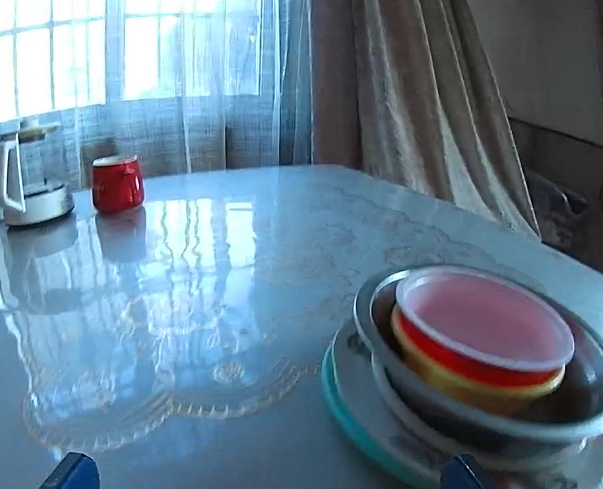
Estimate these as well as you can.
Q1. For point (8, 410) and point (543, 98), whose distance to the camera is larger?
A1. point (543, 98)

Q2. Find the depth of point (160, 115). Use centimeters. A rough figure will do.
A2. 107cm

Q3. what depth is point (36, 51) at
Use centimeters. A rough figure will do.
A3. 105cm

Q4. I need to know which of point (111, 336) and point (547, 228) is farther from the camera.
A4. point (547, 228)

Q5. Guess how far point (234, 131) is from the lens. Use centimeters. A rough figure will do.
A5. 123cm

